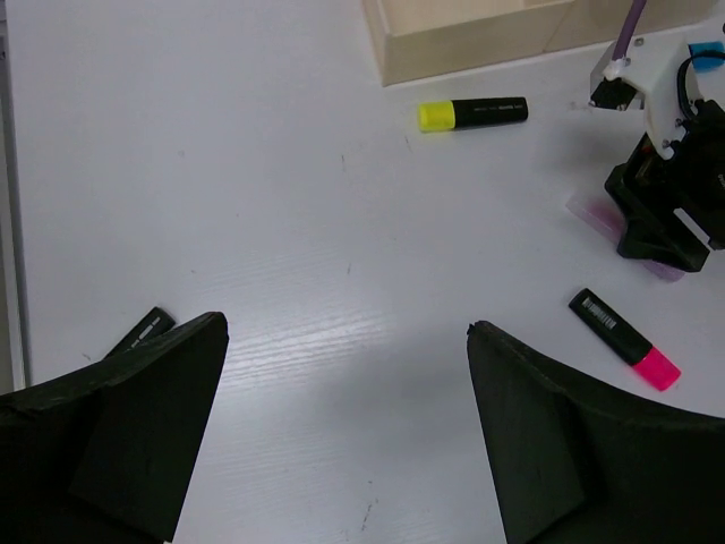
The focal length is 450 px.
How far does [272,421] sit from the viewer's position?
0.379 metres

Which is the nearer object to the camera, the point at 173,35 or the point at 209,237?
the point at 209,237

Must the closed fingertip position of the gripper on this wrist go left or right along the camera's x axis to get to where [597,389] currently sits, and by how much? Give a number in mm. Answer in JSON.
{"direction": "right", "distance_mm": 52}

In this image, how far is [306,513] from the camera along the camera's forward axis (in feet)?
1.202

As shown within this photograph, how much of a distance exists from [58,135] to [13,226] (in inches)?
3.77

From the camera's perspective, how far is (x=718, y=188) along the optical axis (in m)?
0.291

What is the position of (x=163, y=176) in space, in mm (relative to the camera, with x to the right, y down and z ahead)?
(-187, -94, 417)

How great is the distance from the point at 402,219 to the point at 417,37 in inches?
6.07

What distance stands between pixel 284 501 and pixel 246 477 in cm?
3.8

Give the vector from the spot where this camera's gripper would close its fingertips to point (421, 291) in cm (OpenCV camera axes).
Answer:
(5.9, -0.3, 25.0)

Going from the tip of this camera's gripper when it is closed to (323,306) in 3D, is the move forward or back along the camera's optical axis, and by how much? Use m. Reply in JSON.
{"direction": "forward", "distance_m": 0.247}

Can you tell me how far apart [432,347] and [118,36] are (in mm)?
434

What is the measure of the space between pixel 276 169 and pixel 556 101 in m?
0.282

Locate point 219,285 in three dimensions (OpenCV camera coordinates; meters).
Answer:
(-0.129, 0.008, 0.400)

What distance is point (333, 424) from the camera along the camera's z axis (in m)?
0.379

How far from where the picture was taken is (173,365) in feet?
0.362

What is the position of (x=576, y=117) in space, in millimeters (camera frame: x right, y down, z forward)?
(209, -155, 432)

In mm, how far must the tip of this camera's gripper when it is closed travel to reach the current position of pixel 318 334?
248

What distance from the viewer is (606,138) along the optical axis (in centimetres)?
42.8

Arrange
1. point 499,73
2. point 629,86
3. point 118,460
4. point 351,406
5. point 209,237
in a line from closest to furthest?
point 118,460, point 629,86, point 351,406, point 209,237, point 499,73

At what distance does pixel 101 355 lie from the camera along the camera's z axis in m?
0.388

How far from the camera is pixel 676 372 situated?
14.79 inches

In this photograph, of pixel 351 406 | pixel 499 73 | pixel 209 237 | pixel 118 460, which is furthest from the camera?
pixel 499 73

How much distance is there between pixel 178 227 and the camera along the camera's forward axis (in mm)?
409

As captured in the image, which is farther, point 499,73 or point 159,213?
point 499,73

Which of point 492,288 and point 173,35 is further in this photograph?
point 173,35

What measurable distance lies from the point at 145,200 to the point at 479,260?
0.314m
